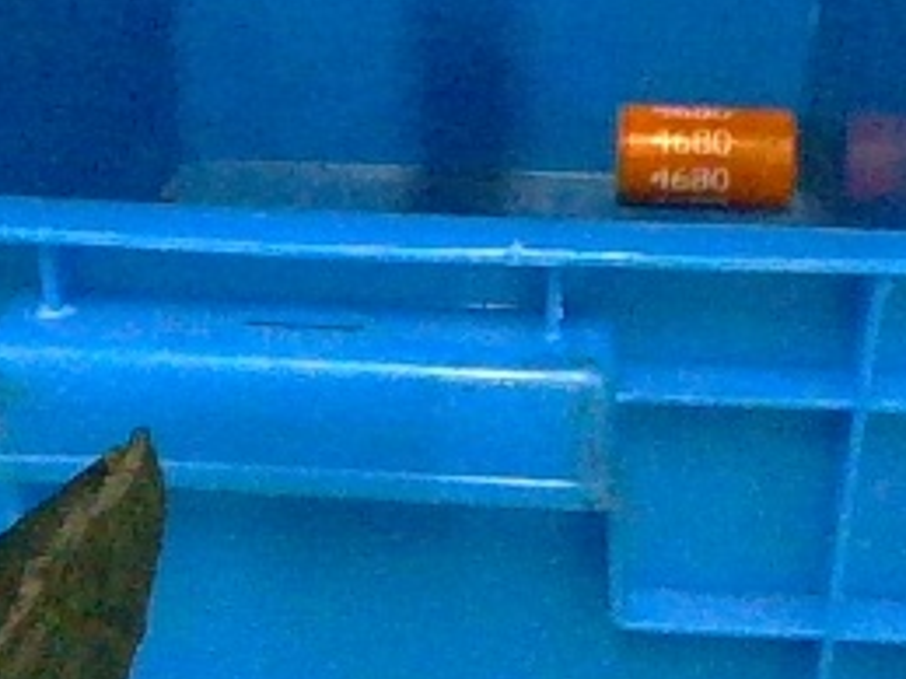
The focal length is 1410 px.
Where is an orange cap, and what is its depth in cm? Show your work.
Position in the image: (687, 155)
Opposite edges: (621, 153), (795, 160)
Size in pixels = √((795 − 621)² + (160 − 153)²) = 174 px
Physical size ≈ 7.6 cm
Distance = focal length × physical size ÷ size in pixels = 1410 × 7.6 ÷ 174 = 61.6 cm
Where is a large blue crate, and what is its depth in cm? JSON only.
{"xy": [687, 540], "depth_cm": 25.2}
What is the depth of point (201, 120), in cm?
66.0
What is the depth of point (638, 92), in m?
0.643
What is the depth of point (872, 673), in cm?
26.6
